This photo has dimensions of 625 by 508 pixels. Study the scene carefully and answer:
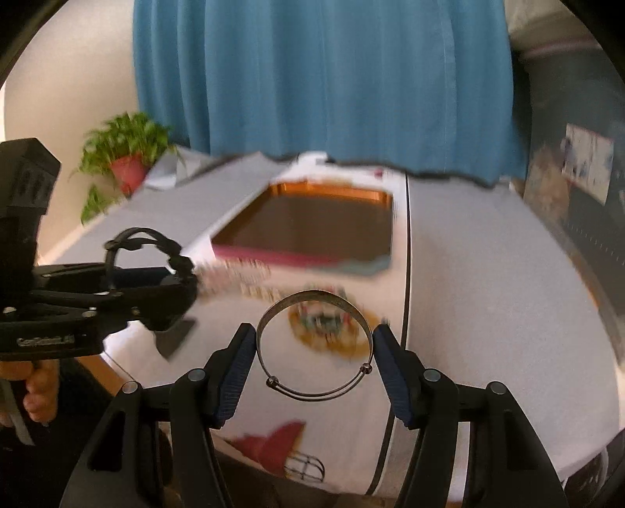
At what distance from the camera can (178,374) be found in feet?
0.585

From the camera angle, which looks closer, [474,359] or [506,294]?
[474,359]

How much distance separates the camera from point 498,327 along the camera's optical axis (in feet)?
0.630

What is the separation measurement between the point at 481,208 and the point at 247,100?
0.722 meters

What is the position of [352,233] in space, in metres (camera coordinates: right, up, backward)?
(0.059, 0.045, -0.351)

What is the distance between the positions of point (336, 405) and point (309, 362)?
0.045 m

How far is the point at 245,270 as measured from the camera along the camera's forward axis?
0.949ft

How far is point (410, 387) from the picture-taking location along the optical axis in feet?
0.225

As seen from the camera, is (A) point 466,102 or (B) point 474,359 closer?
(B) point 474,359

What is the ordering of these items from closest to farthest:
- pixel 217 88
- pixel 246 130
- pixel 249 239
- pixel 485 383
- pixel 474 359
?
pixel 485 383 < pixel 474 359 < pixel 249 239 < pixel 217 88 < pixel 246 130

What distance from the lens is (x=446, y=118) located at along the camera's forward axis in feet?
1.355

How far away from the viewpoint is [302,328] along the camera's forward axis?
0.708 ft

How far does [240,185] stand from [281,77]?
1.094 ft

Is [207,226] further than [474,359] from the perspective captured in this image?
Yes

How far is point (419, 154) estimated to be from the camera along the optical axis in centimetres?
48.3

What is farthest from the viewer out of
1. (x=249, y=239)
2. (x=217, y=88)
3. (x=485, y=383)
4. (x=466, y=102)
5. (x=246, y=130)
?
(x=246, y=130)

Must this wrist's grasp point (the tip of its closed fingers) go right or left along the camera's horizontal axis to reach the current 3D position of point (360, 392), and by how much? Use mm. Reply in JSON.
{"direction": "right", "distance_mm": 36}

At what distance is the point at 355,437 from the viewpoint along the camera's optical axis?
137 millimetres

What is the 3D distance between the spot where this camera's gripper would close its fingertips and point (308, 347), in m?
0.082

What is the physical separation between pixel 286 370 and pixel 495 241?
36.9cm

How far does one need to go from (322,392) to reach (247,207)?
0.341 meters

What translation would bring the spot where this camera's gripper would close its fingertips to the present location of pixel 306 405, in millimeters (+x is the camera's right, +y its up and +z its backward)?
(-6, -70, -32)

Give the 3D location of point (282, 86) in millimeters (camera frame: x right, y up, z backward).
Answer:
(-83, 491, -532)

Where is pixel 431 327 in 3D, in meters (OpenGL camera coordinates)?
(0.115, -0.061, -0.208)

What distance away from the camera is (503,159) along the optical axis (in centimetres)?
42.0

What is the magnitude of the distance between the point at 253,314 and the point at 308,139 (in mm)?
595

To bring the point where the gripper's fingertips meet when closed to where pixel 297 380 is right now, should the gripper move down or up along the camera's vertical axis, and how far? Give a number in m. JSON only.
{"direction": "down", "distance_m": 0.057}
